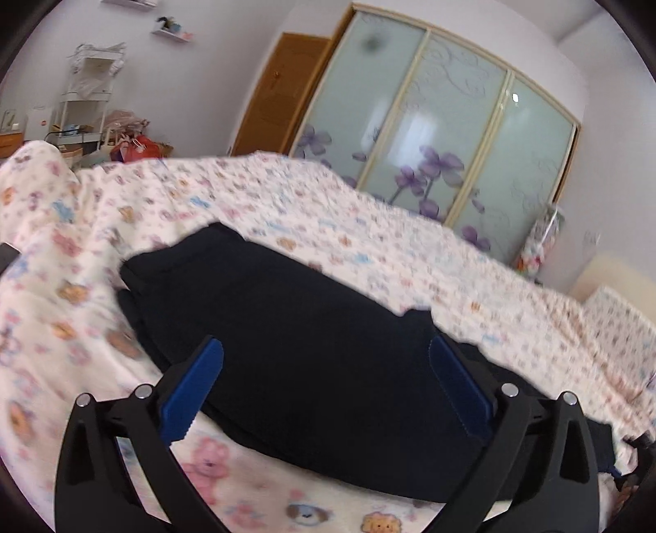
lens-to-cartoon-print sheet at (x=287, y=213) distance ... 0.54 m
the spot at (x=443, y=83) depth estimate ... 1.58 m
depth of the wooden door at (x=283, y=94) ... 2.39 m
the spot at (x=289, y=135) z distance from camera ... 2.10 m
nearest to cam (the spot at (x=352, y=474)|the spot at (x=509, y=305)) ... the spot at (x=352, y=474)
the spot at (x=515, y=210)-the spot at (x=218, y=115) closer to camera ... the spot at (x=515, y=210)
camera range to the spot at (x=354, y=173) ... 2.11 m
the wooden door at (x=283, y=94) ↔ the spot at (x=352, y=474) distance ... 3.15 m
